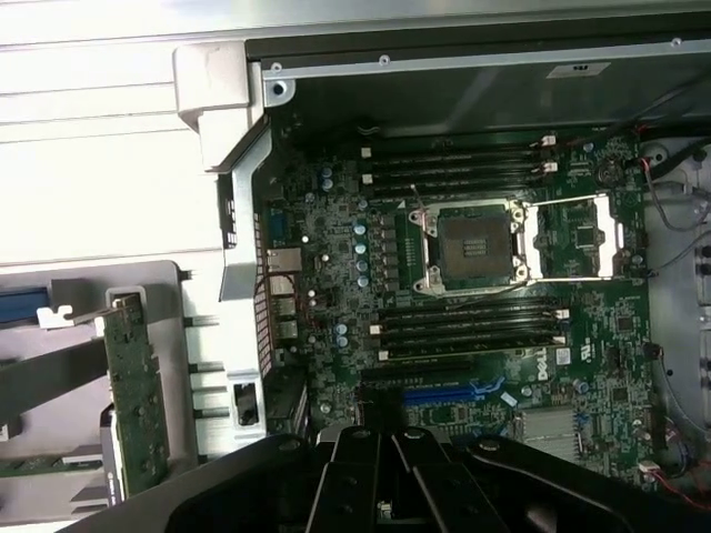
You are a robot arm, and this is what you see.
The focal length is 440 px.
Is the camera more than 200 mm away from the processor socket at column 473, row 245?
Yes

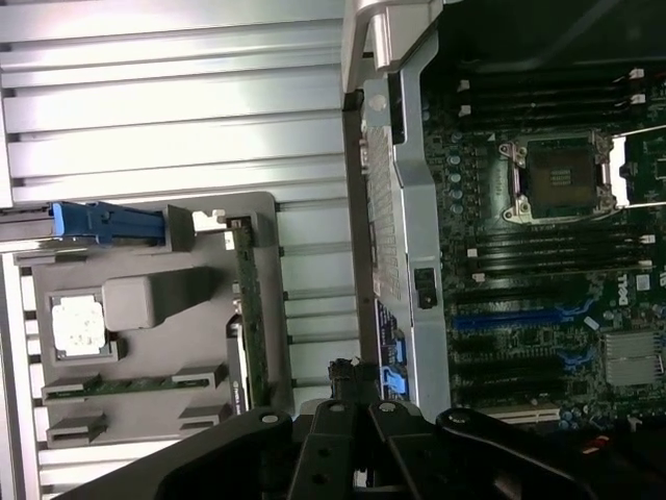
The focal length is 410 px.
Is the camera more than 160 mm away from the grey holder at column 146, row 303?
Yes

